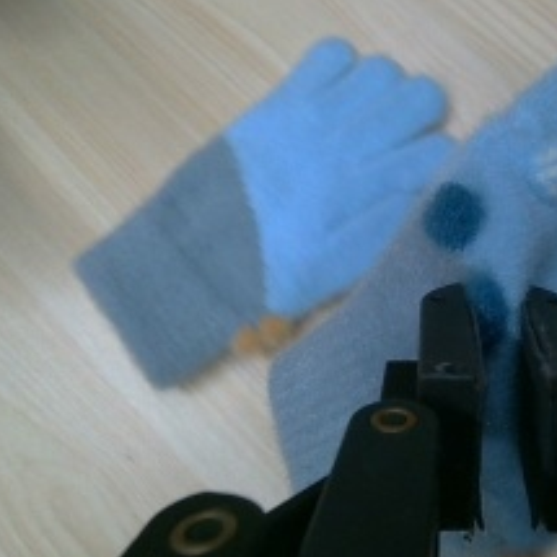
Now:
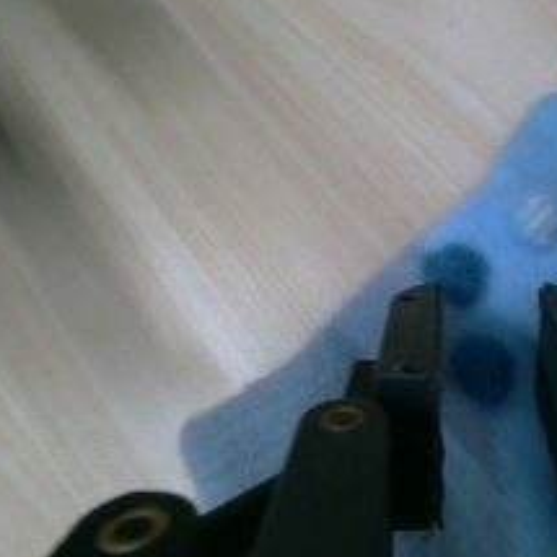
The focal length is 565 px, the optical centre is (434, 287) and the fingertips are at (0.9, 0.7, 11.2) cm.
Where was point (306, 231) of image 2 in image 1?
[144, 130]
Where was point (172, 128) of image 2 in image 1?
[41, 64]
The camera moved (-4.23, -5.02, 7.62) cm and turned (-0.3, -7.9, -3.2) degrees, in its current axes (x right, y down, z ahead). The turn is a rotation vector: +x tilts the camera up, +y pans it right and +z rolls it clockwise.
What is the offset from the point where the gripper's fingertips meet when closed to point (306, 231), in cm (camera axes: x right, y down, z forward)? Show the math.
Same point in image 1: (144, 130)
Lens distortion: small
Corrected for the turn = (144, 130) rotated by (0.3, 7.9, 3.2) degrees = (245, 123)
Parallax in y = 123 - 231 = -108 px
Pixels from centre = 123 - 287 = -164 px
Depth = (focal length * move down - pixels from centre * move ahead) / parallax = (565 * (-5.02) - (-164) * 7.62) / (-108) = (-2836.3 - (-1249.68)) / (-108) = -1586.62 / (-108) = 14.7 cm
Right of the camera = (x - centre x) * depth / focal length = (306 - 434) * 14.7 / 565 = -3.3 cm
Down from the camera = (y - centre y) * depth / focal length = (231 - 287) * 14.7 / 565 = -1.5 cm
Offset = (right, down, depth) - fingertips = (-3.3, -1.5, 14.7) - (0.9, 0.7, 11.2) = (-4.2, -2.2, 3.5) cm
Is that point where the fingertips would close? no
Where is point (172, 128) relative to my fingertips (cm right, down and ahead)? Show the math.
Same point in image 1: (41, 64)
Lens distortion: small
Corrected for the turn = (41, 64) rotated by (0.3, 7.9, 3.2) degrees = (158, 60)
Parallax in y = 60 - 128 = -68 px
Pixels from centre = 60 - 287 = -227 px
Depth = (focal length * move down - pixels from centre * move ahead) / parallax = (565 * (-5.02) - (-227) * 7.62) / (-68) = (-2836.3 - (-1729.74)) / (-68) = -1106.56 / (-68) = 16.3 cm
Right of the camera = (x - centre x) * depth / focal length = (172 - 434) * 16.3 / 565 = -7.6 cm
Down from the camera = (y - centre y) * depth / focal length = (128 - 287) * 16.3 / 565 = -4.6 cm
Offset = (right, down, depth) - fingertips = (-7.6, -4.6, 16.3) - (0.9, 0.7, 11.2) = (-8.5, -5.3, 5.1) cm
Is that point where the fingertips would close? no
